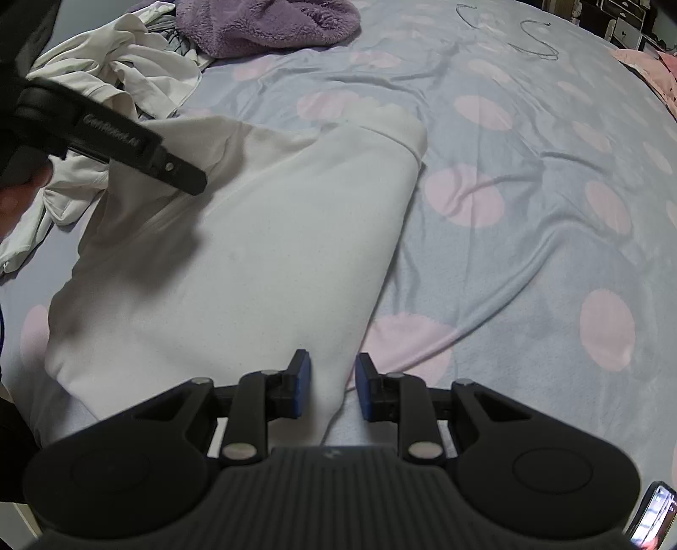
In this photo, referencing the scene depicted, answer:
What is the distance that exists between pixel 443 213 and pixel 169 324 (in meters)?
0.21

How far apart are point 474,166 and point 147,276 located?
283 mm

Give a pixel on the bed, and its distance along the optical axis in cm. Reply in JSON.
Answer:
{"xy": [528, 236], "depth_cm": 22.7}

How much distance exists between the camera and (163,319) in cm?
17.0

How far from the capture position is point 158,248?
0.18 meters

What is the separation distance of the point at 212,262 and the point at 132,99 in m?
0.29

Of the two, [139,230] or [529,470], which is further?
[139,230]

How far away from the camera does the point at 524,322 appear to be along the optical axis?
0.650 feet

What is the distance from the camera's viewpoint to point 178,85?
1.165ft

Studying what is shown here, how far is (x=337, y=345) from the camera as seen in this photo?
15.9 centimetres

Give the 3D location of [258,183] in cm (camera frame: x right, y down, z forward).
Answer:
(-4.9, -6.8, 19.9)

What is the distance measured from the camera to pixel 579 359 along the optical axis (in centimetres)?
18.1

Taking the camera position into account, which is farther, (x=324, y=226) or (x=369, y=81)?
(x=369, y=81)

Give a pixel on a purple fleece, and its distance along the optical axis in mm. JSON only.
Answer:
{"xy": [271, 23], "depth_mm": 352}

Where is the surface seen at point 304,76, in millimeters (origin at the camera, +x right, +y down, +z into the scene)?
(-38, -272, 345)

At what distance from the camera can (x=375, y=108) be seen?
23.1cm

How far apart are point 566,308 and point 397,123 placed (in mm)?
198

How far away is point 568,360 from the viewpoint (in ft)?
0.60
